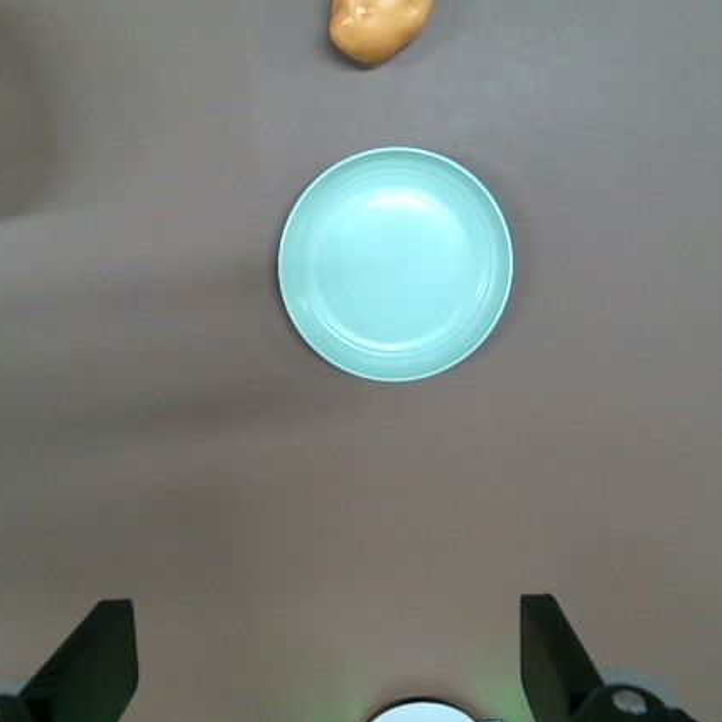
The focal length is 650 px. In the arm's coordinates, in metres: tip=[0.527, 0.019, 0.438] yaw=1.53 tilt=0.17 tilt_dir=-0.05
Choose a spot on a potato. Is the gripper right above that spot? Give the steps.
Potato: at (380, 5)
Where the gripper would land: (366, 283)
Gap right in the picture ≈ 0.015 m
Gap up in the picture ≈ 0.209 m
Picture right, in the arm's axes = (cos(yaw), sin(yaw)) = (cos(1.53), sin(1.53)) = (0.041, 0.999)
Picture up, in the arm's axes = (-sin(yaw), cos(yaw)) = (-0.999, 0.041)
Move = gap right × picture right + gap up × picture up = 0.015 × (0.041, 0.999) + 0.209 × (-0.999, 0.041) = (-0.208, 0.024) m
New position = tip + move = (0.527, 0.019) + (-0.208, 0.024) = (0.319, 0.043) m
Length of the move = √((-0.208)² + 0.024²) = 0.209 m
Lined up (within 0.02 m)? 0.209 ≥ 0.02, so no
